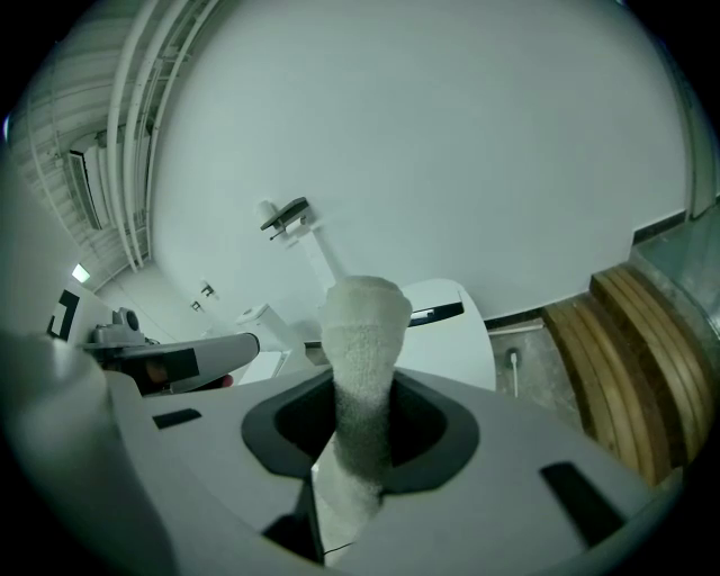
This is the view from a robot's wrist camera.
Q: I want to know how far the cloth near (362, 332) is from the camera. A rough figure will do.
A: The cloth near (362, 332) is at a depth of 0.09 meters.
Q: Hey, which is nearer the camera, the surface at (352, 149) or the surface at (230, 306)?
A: Of the surface at (352, 149) and the surface at (230, 306), the shallower in depth is the surface at (352, 149).
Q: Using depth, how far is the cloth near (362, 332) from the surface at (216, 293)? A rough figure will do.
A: A string stretched from the cloth near (362, 332) to the surface at (216, 293) would measure 2.35 meters.
